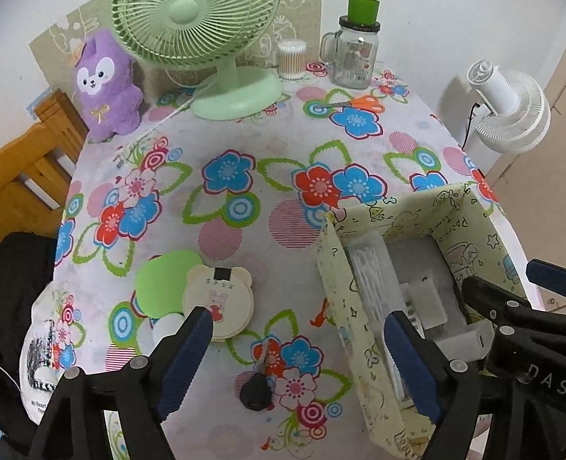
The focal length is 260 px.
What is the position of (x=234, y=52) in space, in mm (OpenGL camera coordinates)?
(-70, 245, -289)

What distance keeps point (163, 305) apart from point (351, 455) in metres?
0.256

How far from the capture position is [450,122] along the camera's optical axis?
0.760 meters

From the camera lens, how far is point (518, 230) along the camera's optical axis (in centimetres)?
95.6

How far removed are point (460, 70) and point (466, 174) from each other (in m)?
0.538

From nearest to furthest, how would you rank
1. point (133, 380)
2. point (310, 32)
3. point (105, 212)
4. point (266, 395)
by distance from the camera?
point (133, 380), point (266, 395), point (105, 212), point (310, 32)

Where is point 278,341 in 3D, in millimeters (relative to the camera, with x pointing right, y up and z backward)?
(-6, -111, -240)

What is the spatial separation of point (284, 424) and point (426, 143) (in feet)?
1.442

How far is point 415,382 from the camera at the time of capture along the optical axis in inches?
2.85

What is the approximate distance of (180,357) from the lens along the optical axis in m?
0.081

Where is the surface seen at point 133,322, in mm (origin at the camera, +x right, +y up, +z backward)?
(-178, -106, -251)

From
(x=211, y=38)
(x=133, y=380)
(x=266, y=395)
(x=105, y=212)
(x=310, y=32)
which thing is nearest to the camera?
(x=133, y=380)

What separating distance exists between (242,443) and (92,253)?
1.030 feet

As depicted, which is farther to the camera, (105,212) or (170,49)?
(105,212)

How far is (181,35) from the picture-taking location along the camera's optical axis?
0.225 m

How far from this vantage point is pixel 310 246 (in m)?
0.286

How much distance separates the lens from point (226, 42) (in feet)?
0.832

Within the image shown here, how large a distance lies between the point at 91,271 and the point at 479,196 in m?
0.580

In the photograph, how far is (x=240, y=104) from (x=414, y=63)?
0.513 metres

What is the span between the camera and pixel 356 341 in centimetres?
15.5

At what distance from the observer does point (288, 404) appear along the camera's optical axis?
20.9 cm

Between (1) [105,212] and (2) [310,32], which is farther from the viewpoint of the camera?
(2) [310,32]

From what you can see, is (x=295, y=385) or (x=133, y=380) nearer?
(x=133, y=380)
